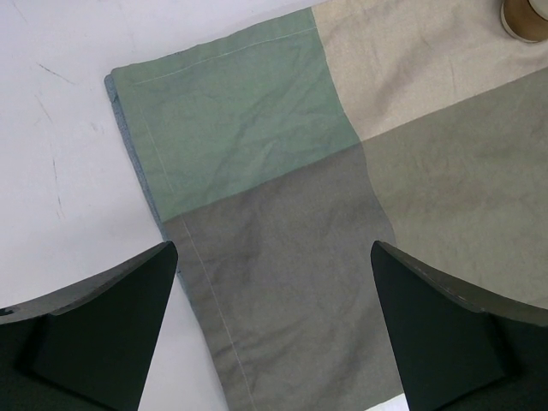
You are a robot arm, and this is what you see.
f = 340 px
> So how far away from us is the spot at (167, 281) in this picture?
139 mm
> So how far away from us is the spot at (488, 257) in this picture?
343 mm
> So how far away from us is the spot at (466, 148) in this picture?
349 mm
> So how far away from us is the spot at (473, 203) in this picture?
344 mm
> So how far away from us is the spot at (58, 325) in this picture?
70 mm
